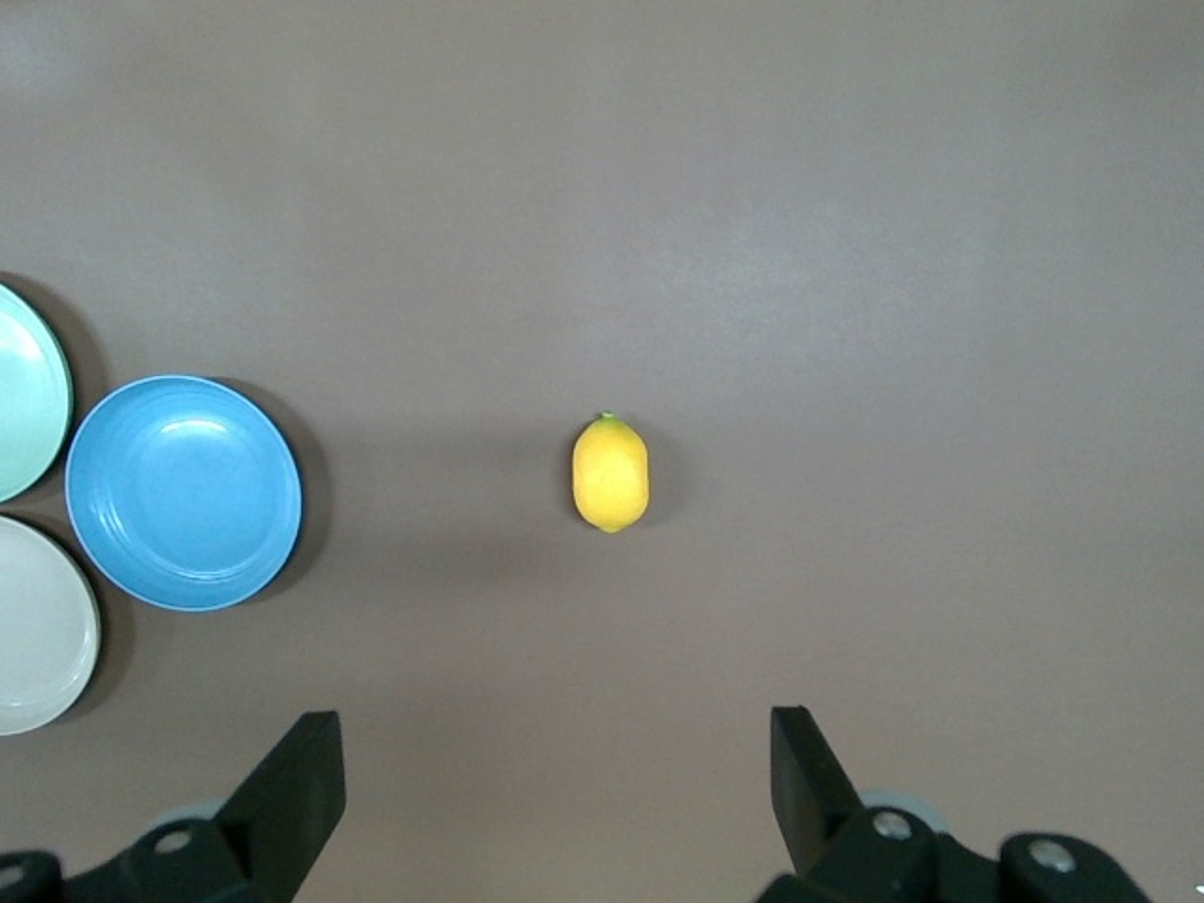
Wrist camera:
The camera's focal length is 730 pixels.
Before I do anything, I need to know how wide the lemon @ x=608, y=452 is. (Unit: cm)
5.7 centimeters
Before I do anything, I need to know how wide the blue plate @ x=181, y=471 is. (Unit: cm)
19.9 centimeters
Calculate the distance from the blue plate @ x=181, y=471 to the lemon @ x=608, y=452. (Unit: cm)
36.9 centimeters
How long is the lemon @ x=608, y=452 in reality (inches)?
3.6 inches
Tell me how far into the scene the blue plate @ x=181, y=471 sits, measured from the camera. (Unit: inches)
24.1 inches
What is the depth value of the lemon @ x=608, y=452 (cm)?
54.0 centimeters
